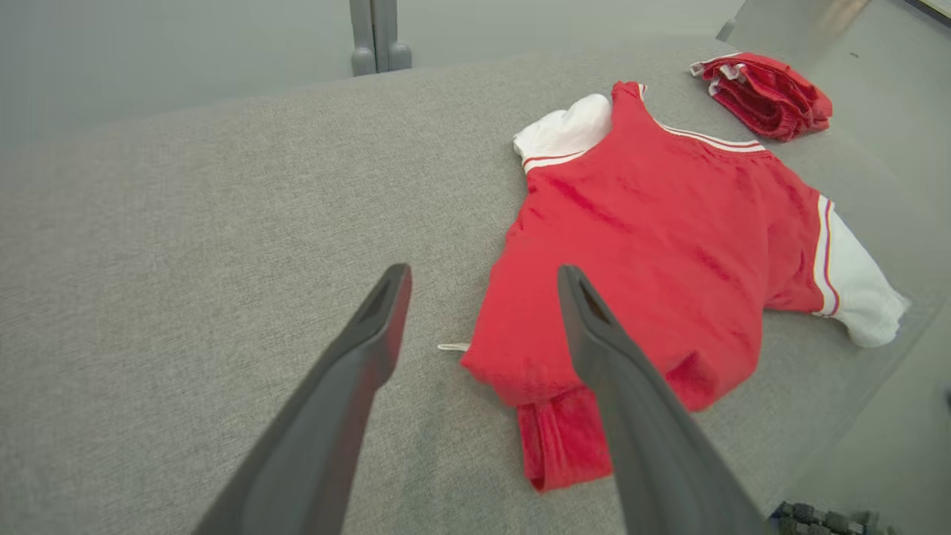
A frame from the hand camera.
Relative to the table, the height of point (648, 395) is 16 centimeters.
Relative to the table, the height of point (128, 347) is 0 centimeters.
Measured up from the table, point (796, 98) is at 4 centimeters.
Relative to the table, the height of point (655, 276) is 3 centimeters.
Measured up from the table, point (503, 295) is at 4 centimeters.
